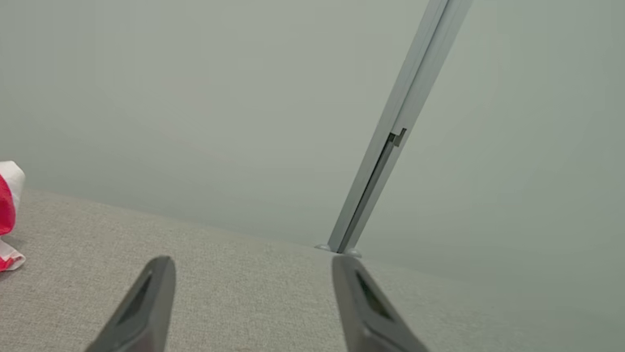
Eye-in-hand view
the point at [265, 303] depth estimate	34 centimeters.
the point at [40, 110] depth estimate	62 centimeters.
the point at [454, 42] depth estimate	73 centimeters.
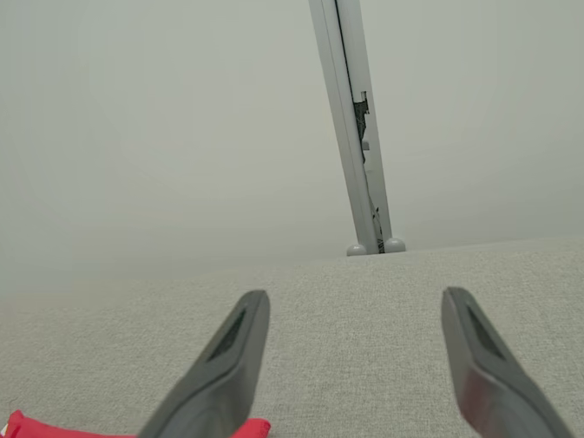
the point at [422, 133] depth estimate	69 centimeters.
the point at [391, 428] depth estimate	25 centimeters.
the point at [406, 395] depth estimate	27 centimeters.
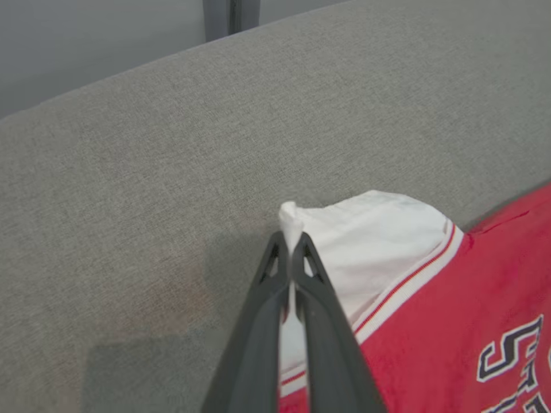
the point at [69, 194] depth estimate	17 centimeters.
the point at [416, 135] depth estimate	23 centimeters.
the point at [74, 290] depth estimate	16 centimeters.
